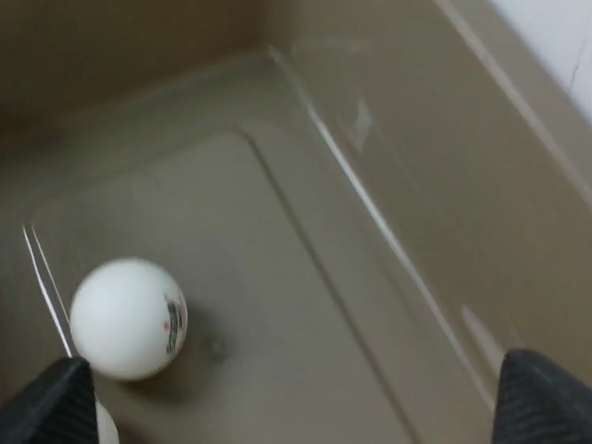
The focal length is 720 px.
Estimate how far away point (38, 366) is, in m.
0.257
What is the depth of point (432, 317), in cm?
27.8
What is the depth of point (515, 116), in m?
0.211
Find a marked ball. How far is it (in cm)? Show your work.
Pixel: (128, 317)
Opposite edges: (86, 276), (172, 361)
Apparent size = sqrt((172 - 86)^2 + (361 - 276)^2) = 121 px
Actual size: about 4.1 cm
Depth = focal length * actual size / apparent size = 720 * 4.1 / 121 = 24.4 cm
